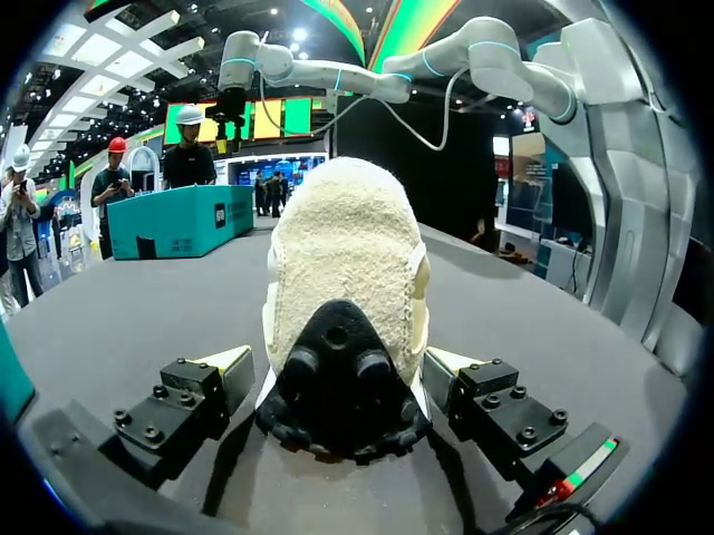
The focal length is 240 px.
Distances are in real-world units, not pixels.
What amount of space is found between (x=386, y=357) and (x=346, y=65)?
2.646ft

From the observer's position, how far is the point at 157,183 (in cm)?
404.2

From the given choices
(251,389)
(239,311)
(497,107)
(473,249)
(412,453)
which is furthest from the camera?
(497,107)

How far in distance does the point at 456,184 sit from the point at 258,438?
2571 millimetres

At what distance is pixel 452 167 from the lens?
83.23 inches

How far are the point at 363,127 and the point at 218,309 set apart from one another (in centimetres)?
213.3

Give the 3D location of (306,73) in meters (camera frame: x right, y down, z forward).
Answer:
(-0.128, -0.574, 0.515)

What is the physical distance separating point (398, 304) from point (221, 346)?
6.24 inches

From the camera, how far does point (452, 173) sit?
6.989 feet

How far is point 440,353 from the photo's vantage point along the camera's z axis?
0.320 feet

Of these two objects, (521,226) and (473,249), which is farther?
(521,226)

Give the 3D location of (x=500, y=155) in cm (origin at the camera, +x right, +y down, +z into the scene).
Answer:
(309.5, -229.1, 372.8)

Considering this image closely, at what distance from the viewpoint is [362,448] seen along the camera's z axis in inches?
3.00

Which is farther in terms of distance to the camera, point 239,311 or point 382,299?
point 239,311

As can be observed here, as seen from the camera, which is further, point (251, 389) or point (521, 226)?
point (521, 226)

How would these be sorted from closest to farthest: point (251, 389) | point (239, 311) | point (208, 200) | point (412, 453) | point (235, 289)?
point (412, 453), point (251, 389), point (239, 311), point (235, 289), point (208, 200)

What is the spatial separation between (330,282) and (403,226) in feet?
0.085

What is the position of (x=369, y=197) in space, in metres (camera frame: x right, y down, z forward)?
(0.006, -0.019, 0.064)

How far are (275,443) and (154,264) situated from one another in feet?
1.446

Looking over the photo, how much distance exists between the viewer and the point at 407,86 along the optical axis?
0.565 metres

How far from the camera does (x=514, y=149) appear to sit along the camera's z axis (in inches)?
129.79

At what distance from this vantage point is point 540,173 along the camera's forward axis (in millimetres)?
2812

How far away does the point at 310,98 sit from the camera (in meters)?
4.443
